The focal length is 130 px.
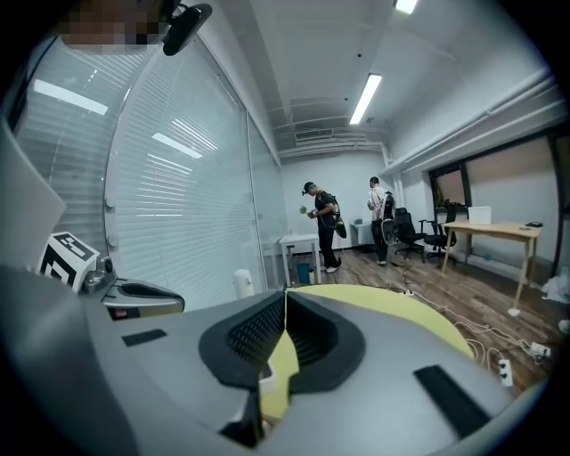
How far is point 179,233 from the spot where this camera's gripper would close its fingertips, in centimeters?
50.2

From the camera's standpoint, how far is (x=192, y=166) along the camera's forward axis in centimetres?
50.8

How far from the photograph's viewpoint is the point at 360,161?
10.034 feet

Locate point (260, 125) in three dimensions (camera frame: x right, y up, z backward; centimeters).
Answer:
(-37.6, 144.4, -166.1)

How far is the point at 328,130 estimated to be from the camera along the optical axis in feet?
8.41

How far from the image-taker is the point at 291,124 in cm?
246.3

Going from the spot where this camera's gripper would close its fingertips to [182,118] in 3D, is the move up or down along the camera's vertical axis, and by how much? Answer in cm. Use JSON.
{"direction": "up", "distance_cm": 53.1}

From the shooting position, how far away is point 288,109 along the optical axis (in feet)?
7.39

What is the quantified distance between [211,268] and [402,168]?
12.236 feet

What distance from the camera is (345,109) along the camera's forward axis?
2219 mm

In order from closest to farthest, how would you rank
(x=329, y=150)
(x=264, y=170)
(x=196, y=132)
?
(x=196, y=132) → (x=264, y=170) → (x=329, y=150)

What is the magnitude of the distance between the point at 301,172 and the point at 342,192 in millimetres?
1165

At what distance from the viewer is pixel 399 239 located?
2292 millimetres

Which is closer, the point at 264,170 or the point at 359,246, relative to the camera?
the point at 264,170

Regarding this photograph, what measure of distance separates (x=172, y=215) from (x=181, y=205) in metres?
0.06

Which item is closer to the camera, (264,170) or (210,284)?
(210,284)

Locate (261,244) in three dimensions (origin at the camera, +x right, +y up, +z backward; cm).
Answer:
(-24.7, -19.4, -130.1)

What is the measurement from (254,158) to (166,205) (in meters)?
1.20

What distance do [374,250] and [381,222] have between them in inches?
39.74

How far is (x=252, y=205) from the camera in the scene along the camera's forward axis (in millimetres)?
1203

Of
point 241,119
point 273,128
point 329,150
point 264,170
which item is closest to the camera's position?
point 241,119

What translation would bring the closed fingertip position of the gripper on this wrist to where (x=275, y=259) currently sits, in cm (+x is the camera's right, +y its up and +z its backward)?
(-14.0, -42.0, -167.4)

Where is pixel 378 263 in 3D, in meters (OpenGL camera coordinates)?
(1.692, -0.710, -2.148)

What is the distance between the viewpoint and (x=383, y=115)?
211.1 cm

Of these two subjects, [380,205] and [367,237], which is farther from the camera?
[367,237]

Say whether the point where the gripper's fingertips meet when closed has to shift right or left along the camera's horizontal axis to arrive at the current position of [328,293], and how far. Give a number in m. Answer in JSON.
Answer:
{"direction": "right", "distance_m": 0.198}

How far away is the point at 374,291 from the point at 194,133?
1121 mm
